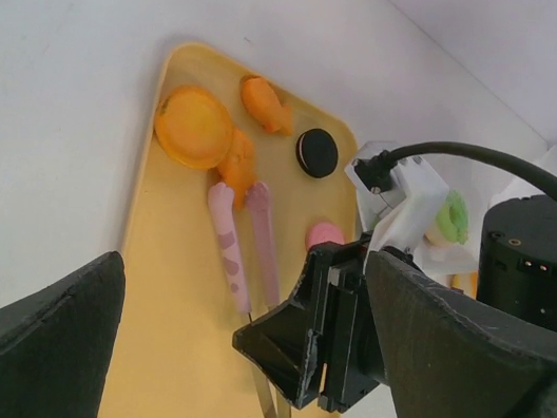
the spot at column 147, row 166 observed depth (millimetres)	328
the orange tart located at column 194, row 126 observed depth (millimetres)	337
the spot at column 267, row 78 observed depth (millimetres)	414
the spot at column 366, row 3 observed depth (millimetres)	544
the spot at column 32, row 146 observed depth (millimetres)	279
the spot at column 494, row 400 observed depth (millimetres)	76
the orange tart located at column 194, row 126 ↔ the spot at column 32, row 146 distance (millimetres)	113
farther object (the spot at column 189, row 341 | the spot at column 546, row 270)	spot at column 189, row 341
